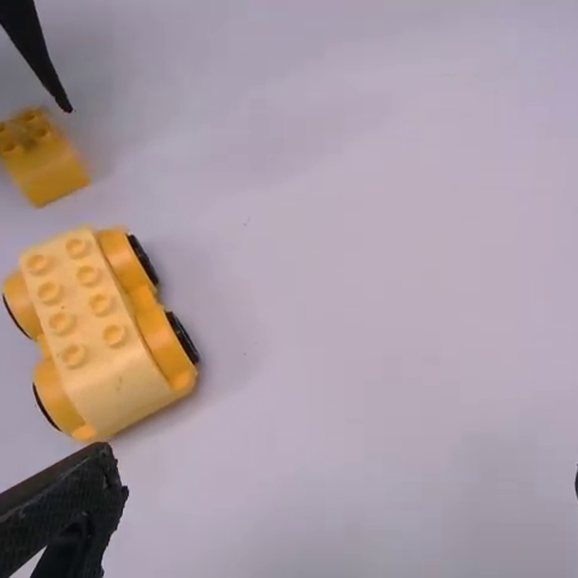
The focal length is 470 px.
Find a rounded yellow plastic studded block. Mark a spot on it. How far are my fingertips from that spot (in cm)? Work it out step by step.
Where the fingertips would meet: pixel (349, 467), depth ≈ 9.5 cm
Rounded yellow plastic studded block: pixel (121, 358), depth ≈ 17.9 cm
Ahead = object depth − fingertip depth = 17.9 − 9.5 = 8.4 cm
Right of the fingertips ≈ -8.6 cm
Down from the fingertips ≈ -1.1 cm
Distance = √(ahead² + right² + down²) = √(8.4² + (-8.6)² + (-1.1)²) = 12.1 cm
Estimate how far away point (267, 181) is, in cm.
27.4
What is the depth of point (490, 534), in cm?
19.1
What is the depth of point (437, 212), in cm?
26.7
